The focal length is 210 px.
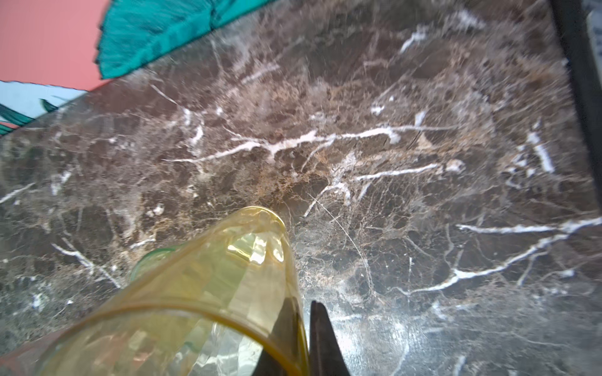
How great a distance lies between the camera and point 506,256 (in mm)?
206

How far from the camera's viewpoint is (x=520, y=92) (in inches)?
7.74

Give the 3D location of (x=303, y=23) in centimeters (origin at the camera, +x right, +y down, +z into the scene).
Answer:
(0.5, -17.5, 23.0)

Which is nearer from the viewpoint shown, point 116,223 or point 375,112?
point 375,112

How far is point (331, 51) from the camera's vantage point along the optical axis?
0.742 ft

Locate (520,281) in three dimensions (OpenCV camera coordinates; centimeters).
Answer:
(21.7, 7.9, 20.5)

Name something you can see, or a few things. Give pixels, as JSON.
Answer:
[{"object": "amber glass", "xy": [212, 293]}]

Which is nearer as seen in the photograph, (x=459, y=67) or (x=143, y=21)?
(x=459, y=67)

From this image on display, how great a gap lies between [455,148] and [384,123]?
0.238ft

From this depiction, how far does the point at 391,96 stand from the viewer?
0.218 meters

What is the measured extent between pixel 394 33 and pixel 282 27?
0.119 metres

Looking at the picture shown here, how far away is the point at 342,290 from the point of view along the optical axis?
239 mm

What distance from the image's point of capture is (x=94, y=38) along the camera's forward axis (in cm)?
23.7

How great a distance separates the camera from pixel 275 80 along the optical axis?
0.784 ft

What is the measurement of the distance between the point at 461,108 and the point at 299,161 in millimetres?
167

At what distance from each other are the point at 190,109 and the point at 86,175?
0.602 feet

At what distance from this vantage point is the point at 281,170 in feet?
0.801

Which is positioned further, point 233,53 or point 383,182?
point 233,53
